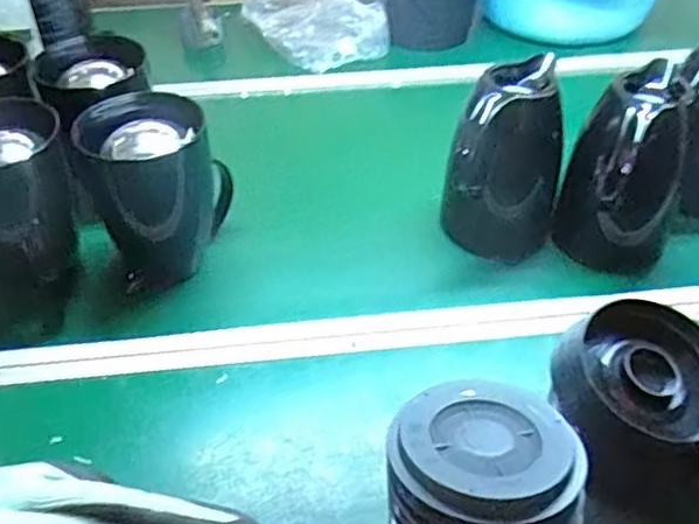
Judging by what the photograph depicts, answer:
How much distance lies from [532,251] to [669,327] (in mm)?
306

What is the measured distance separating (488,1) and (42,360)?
0.953 metres

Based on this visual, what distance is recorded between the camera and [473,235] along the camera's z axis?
853mm

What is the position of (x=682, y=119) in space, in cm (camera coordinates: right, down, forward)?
(34.0, -14.6, 72.7)

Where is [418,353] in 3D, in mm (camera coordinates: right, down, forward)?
(70, 93, 721)

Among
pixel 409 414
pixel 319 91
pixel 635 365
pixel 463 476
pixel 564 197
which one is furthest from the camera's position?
pixel 319 91

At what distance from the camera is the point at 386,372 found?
69.2cm

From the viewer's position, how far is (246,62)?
1261 mm

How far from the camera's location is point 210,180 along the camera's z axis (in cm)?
74.5

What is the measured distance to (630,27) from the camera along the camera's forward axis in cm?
128.5

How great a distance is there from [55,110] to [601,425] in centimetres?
59.8

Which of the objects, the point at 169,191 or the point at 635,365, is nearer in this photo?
the point at 635,365

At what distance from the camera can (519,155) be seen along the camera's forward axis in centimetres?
78.3

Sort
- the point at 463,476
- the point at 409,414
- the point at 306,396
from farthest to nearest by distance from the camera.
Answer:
1. the point at 306,396
2. the point at 409,414
3. the point at 463,476

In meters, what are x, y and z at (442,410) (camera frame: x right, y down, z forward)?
(0.064, 0.101, 0.486)

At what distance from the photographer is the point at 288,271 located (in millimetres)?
840

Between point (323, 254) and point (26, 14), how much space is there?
24.47 inches

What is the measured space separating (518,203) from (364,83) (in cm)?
42.1

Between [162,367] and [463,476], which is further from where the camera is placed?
[162,367]

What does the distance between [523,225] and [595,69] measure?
16.40 inches

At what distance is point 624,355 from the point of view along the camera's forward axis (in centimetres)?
57.3

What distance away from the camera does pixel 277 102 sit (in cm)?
109.8

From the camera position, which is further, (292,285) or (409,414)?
(292,285)
